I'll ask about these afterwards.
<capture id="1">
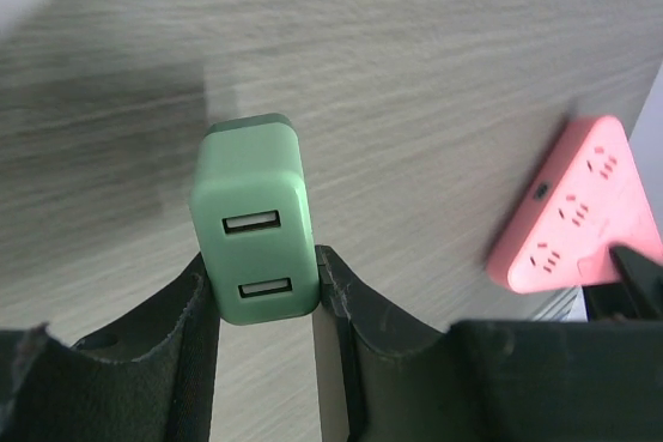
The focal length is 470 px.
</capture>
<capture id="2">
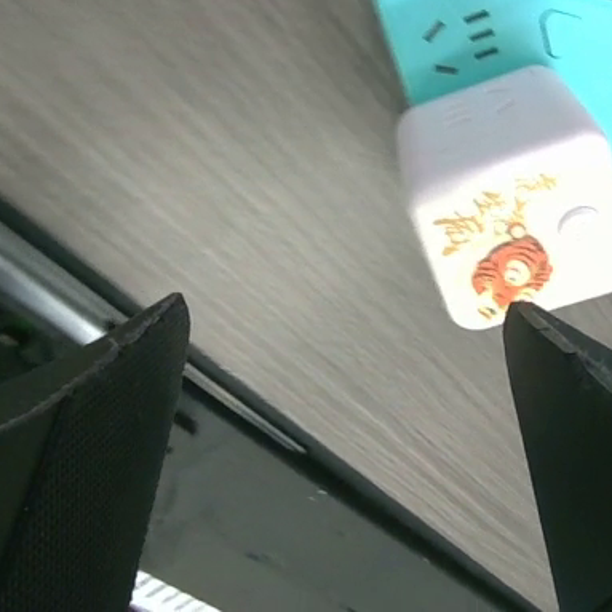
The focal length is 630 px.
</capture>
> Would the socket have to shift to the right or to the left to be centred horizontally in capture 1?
left
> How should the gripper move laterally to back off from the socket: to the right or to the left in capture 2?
left
